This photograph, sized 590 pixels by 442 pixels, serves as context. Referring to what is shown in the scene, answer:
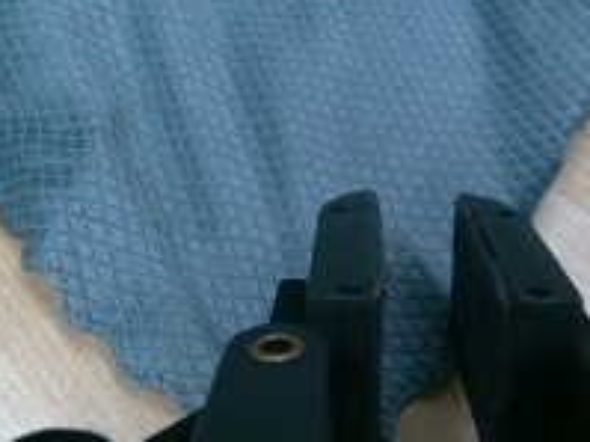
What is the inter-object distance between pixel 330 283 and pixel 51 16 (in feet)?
0.328

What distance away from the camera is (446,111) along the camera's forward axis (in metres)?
0.127

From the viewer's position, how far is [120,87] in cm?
13.4

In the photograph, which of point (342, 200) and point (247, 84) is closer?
point (342, 200)

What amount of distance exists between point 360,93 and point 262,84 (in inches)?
0.79

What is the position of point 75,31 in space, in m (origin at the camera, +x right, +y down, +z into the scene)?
(-0.045, -0.040, 0.140)

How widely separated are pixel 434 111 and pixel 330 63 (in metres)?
0.024

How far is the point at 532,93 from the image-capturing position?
0.124m

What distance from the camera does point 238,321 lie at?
97 mm

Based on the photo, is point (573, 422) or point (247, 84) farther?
point (247, 84)

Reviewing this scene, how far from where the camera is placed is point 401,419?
0.101 m

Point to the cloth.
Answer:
[226,66]

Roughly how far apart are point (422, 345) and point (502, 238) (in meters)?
0.021

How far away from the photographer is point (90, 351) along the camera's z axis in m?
0.110

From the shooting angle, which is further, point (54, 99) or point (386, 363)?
point (54, 99)

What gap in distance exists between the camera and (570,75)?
12.5 centimetres

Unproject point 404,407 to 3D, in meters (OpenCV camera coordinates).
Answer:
(0.017, 0.029, 0.097)

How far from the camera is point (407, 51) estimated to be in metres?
0.134
